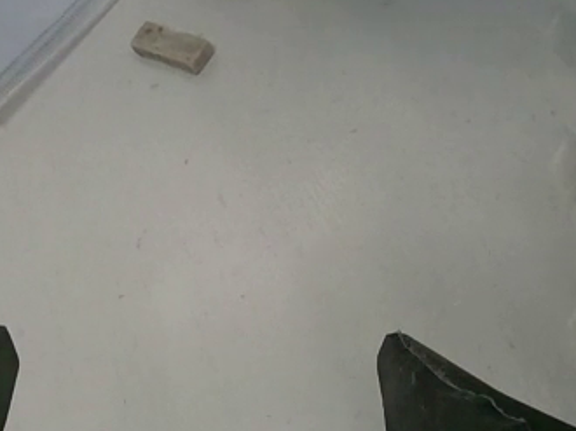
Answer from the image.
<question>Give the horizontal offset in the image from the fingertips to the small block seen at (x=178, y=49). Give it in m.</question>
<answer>0.024 m left</answer>
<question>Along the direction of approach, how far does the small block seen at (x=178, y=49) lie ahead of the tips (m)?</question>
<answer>0.300 m</answer>
